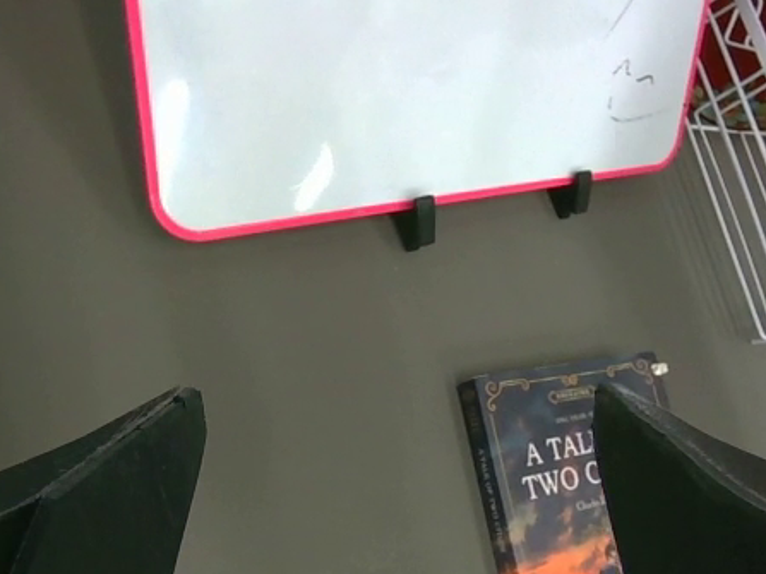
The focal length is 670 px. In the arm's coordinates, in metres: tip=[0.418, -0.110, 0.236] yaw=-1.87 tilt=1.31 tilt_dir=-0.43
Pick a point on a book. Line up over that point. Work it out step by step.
Book: pixel (528, 417)
Where the gripper would land: (206, 513)
Gap right in the picture ≈ 0.183 m
Gap up in the picture ≈ 0.064 m
Picture right, in the arm's axes = (cos(yaw), sin(yaw)) = (cos(-1.87), sin(-1.87)) = (-0.295, -0.956)
Picture up, in the arm's axes = (-sin(yaw), cos(yaw)) = (0.956, -0.295)
Move = gap right × picture right + gap up × picture up = 0.183 × (-0.295, -0.956) + 0.064 × (0.956, -0.295) = (0.007, -0.194) m
Goal = tip + move = (0.418, -0.110) + (0.007, -0.194) = (0.425, -0.304) m
Length of the move = √(0.007² + (-0.194)²) = 0.194 m
Already lined up (within 0.02 m)? 0.194 ≥ 0.02, so no
